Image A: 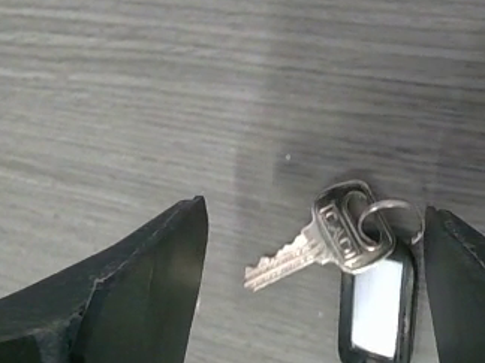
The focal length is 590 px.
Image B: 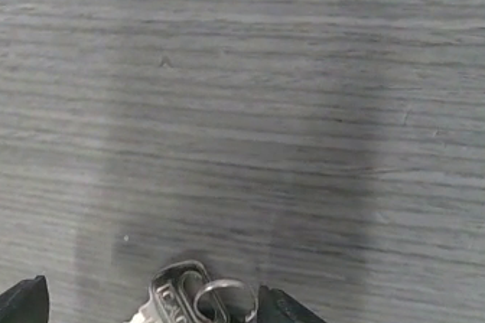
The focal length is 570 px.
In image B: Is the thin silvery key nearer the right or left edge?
left
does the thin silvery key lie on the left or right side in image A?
right
